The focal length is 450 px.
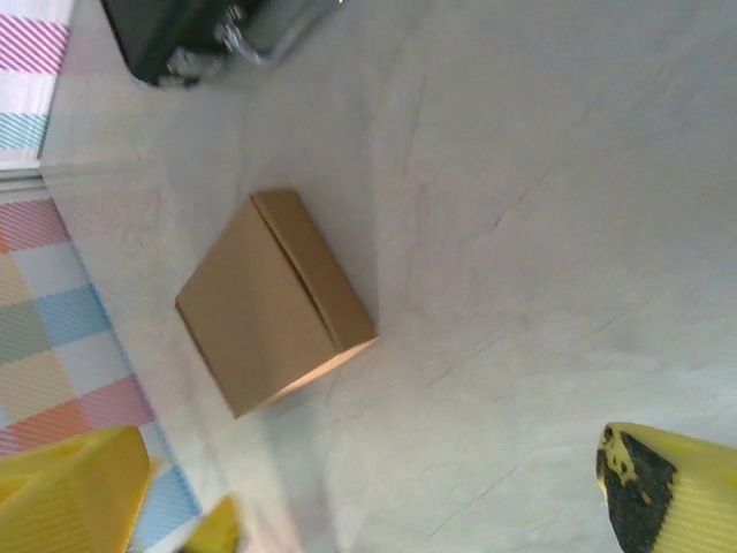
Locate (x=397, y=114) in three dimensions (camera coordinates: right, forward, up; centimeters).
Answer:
(2.3, 29.5, 10.7)

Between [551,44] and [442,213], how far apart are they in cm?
11.0

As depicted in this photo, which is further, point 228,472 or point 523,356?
point 228,472

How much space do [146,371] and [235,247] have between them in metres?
0.42

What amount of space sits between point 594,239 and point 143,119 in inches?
18.71

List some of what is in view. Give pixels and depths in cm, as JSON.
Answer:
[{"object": "box", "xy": [271, 305], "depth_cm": 36.5}]

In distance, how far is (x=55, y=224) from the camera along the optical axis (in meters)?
0.79

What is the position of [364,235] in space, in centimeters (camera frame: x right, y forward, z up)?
(0.1, 34.1, 3.2)

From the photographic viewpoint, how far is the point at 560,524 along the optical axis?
0.984 ft

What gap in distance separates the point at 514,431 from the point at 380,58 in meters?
0.26

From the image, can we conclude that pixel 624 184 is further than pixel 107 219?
No

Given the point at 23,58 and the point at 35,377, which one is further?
the point at 35,377

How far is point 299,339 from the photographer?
35.2 centimetres

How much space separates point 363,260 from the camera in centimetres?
34.8

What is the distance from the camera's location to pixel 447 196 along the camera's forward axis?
28.8 cm

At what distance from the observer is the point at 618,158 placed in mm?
223

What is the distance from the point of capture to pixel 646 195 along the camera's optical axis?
219 millimetres

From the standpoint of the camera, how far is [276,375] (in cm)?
38.6
